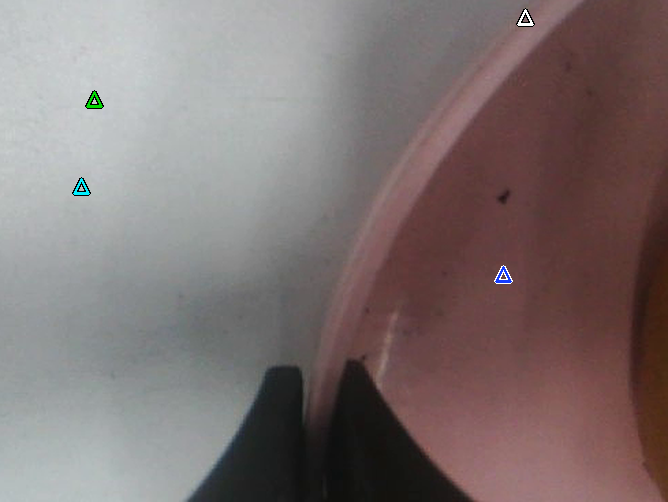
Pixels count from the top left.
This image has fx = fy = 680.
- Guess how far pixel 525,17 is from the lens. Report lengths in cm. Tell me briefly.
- Close to 11.5 centimetres.
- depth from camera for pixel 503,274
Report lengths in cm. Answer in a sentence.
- The depth is 12.7 centimetres.
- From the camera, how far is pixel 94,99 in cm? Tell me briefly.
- 10.5 centimetres or so.
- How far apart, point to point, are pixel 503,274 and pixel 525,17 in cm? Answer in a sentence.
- They're about 4.5 centimetres apart.
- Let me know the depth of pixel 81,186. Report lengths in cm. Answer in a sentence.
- It's roughly 10.9 centimetres from the lens.
